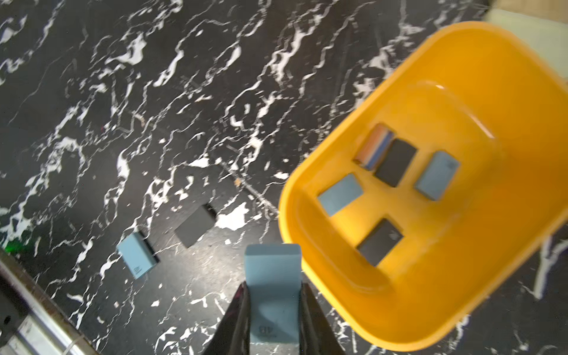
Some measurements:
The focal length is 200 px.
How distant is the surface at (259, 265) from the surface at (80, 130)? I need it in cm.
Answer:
31.3 cm
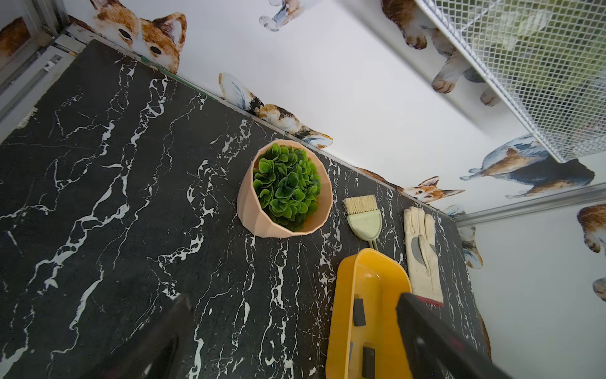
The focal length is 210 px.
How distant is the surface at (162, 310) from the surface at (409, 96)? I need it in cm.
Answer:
52.2 cm
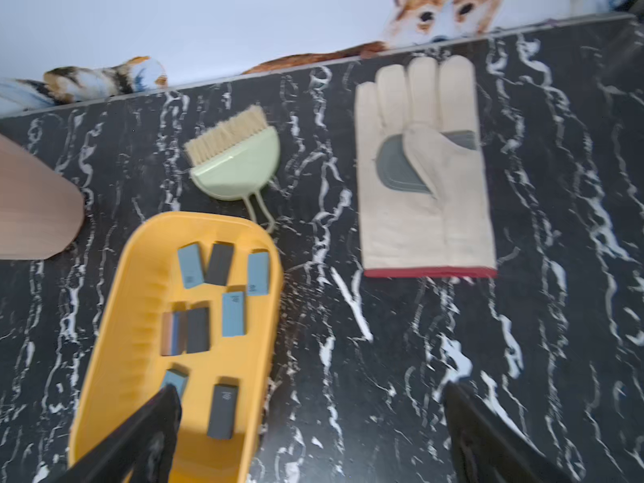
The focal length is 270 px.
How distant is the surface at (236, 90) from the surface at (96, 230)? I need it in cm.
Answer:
26.1 cm
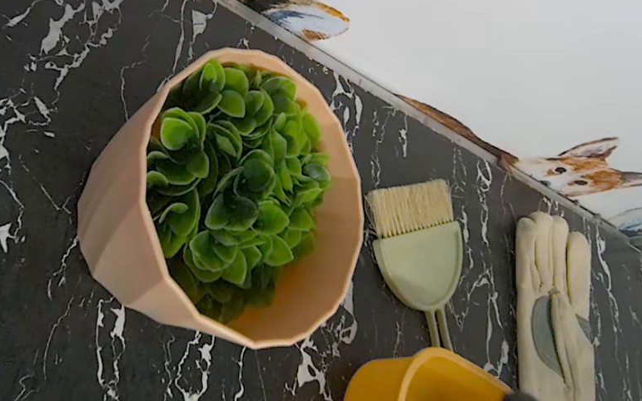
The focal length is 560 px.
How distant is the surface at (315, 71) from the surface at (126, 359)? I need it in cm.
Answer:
27.3 cm
